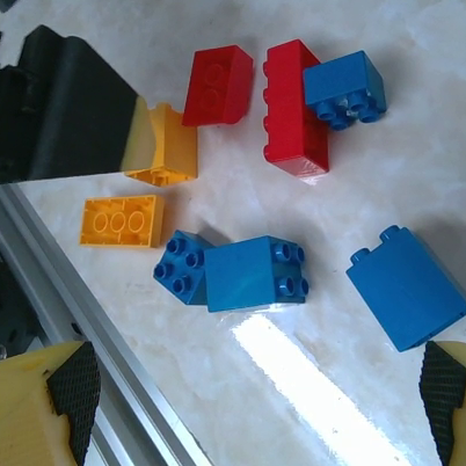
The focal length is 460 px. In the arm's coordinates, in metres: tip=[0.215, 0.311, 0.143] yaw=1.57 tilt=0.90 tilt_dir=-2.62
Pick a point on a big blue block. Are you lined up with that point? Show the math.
Big blue block: at (409, 292)
Where the gripper would land if it went straight down: (397, 347)
Offset right in the picture: about 0.007 m
Offset up in the picture: about 0.020 m
Picture right, in the arm's axes = (cos(yaw), sin(yaw)) = (cos(1.57), sin(1.57)) = (0.001, 1.000)
Picture up, in the arm's axes = (-sin(yaw), cos(yaw)) = (-1.000, 0.001)
Move = offset right * picture right + offset up * picture up = 0.007 * (0.001, 1.000) + 0.020 * (-1.000, 0.001) = (-0.020, 0.007) m
Goal = tip + move = (0.215, 0.311) + (-0.020, 0.007) = (0.195, 0.318) m
Length of the move = sqrt((-0.020)^2 + 0.007^2) = 0.021 m
Lined up (within 0.02 m)? 0.021 >= 0.02, so no
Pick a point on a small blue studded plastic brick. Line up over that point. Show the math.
Small blue studded plastic brick: at (180, 269)
Where the gripper would land if it went straight down: (397, 347)
Offset right in the picture: about -0.120 m
Offset up in the picture: about 0.039 m
Picture right, in the arm's axes = (cos(yaw), sin(yaw)) = (cos(1.57), sin(1.57)) = (0.001, 1.000)
Picture up, in the arm's axes = (-sin(yaw), cos(yaw)) = (-1.000, 0.001)
Move = offset right * picture right + offset up * picture up = -0.120 * (0.001, 1.000) + 0.039 * (-1.000, 0.001) = (-0.039, -0.120) m
Goal = tip + move = (0.215, 0.311) + (-0.039, -0.120) = (0.176, 0.191) m
Length of the move = sqrt((-0.039)^2 + (-0.120)^2) = 0.126 m
Lined up to begin with (within 0.02 m)? 0.126 >= 0.02, so no
